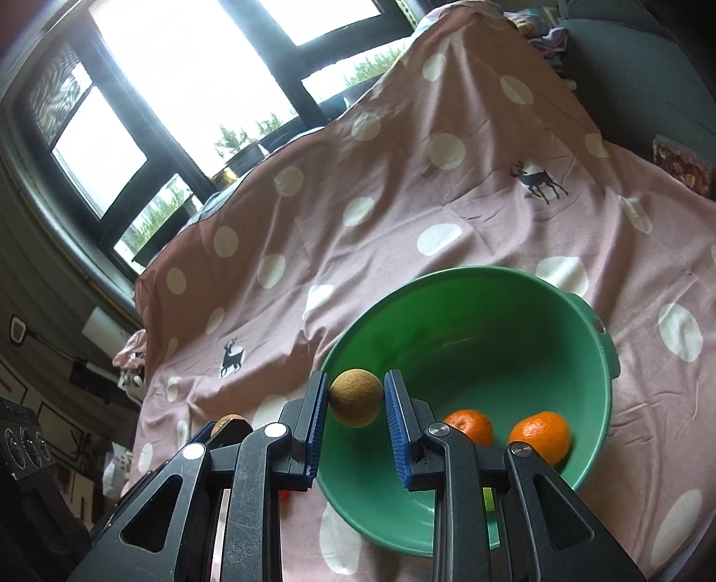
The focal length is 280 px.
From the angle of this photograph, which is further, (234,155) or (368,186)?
(234,155)

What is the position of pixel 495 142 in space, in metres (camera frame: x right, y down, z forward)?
(0.225, -0.268, 0.349)

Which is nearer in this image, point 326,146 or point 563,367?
point 563,367

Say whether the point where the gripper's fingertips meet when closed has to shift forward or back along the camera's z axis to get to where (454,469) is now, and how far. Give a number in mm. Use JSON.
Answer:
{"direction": "back", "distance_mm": 68}

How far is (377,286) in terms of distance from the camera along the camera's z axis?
363 millimetres

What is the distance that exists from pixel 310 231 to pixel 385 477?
425 mm

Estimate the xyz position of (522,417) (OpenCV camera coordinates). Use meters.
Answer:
(0.129, 0.086, 0.175)

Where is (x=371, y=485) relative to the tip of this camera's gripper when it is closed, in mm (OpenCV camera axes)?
(10, 99, 49)

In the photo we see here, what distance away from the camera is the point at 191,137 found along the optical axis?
907 millimetres

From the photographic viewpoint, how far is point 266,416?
31.9 cm

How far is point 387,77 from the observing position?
42.5 centimetres

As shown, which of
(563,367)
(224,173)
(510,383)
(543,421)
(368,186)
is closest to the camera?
(543,421)

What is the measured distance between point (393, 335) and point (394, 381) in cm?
13.8

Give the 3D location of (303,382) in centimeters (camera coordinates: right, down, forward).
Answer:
(-6.5, 9.0, 32.0)

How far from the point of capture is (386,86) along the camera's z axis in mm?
433

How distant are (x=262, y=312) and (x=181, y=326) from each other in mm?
324

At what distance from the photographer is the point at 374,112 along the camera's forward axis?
0.45m

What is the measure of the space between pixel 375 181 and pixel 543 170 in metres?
0.30

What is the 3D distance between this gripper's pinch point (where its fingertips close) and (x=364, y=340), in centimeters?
10.5

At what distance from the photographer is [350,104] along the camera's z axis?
100.7cm

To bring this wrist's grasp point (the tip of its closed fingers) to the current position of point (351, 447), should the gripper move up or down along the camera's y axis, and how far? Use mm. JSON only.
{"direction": "down", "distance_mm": 76}

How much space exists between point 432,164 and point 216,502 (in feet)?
1.65

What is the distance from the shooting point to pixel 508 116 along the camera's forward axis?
0.32 m

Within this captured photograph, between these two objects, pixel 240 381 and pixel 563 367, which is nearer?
pixel 563 367

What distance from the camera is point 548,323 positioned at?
16.5 cm

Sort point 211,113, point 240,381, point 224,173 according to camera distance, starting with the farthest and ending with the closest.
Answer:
point 224,173, point 211,113, point 240,381

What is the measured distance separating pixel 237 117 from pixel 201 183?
345 mm
